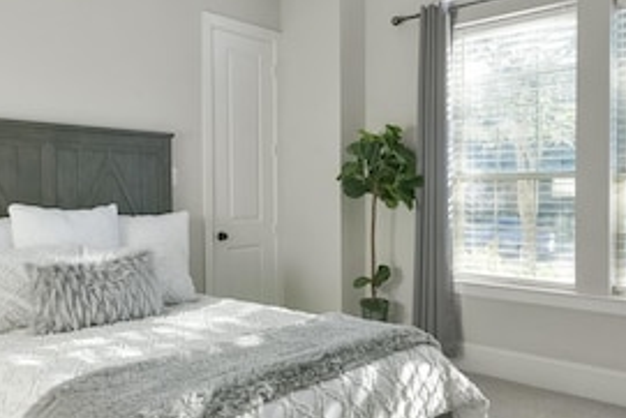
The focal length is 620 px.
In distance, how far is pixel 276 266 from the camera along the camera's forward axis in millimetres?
4759

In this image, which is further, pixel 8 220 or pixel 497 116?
pixel 497 116

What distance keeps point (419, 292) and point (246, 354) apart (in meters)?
2.23

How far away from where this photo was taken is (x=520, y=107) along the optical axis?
389 cm

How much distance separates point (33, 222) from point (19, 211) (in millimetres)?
93

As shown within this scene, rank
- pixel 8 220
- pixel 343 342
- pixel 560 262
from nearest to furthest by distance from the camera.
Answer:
pixel 343 342, pixel 8 220, pixel 560 262

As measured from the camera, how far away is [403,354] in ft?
7.78

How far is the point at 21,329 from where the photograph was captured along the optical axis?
8.31 ft

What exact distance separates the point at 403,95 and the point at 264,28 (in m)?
1.16

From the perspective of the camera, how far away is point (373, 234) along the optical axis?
14.2 feet

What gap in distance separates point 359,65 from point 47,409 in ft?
11.1

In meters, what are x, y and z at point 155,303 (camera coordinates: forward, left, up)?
(2.86, 0.72, -0.43)

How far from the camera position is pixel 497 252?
4050 millimetres

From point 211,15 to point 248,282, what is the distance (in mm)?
1918

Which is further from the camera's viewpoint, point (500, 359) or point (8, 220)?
point (500, 359)

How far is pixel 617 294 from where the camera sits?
3533mm

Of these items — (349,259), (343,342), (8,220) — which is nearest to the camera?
(343,342)

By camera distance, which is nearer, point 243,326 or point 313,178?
point 243,326

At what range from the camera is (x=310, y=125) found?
15.0ft

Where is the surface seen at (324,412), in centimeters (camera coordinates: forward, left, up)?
(192, -4, -62)

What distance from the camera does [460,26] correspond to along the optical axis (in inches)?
161

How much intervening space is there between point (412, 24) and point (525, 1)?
0.82m

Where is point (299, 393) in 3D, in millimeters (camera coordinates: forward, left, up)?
(1930, 41, -567)
